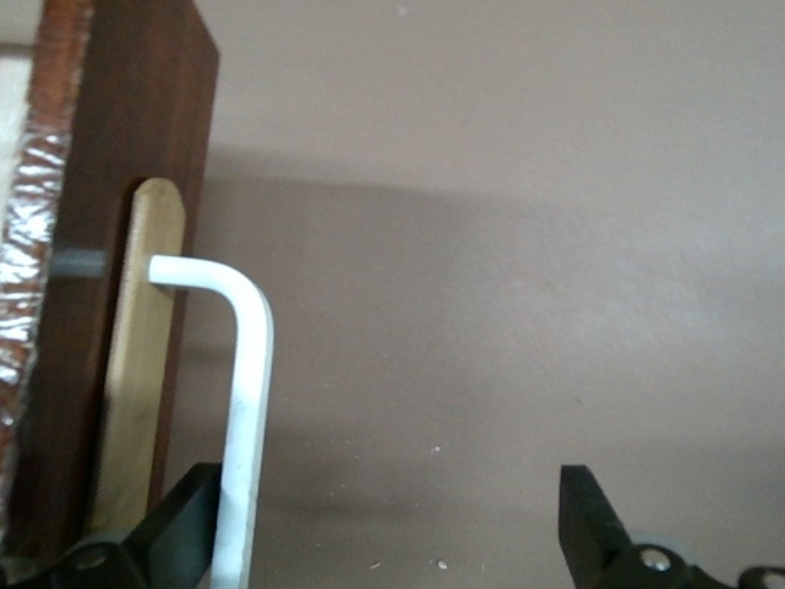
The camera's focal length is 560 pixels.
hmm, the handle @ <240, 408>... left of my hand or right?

Left for the handle @ <240, 408>.

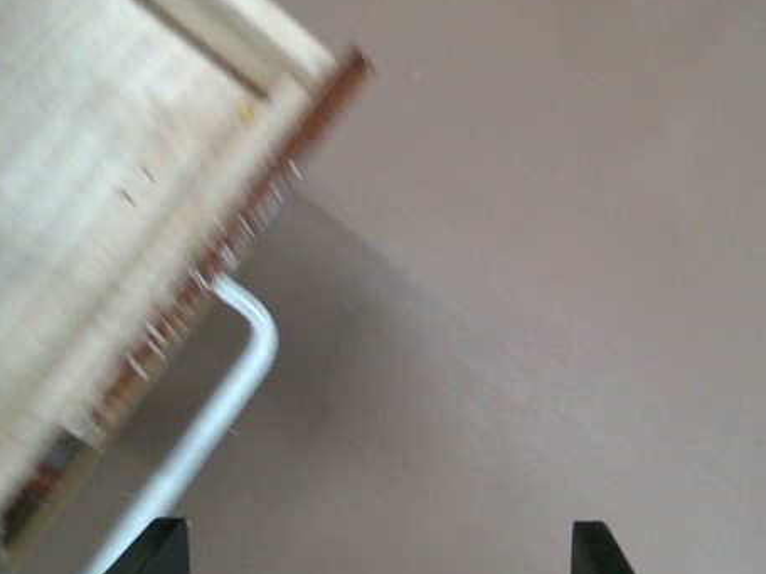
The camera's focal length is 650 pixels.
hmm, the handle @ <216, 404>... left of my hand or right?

Left for the handle @ <216, 404>.

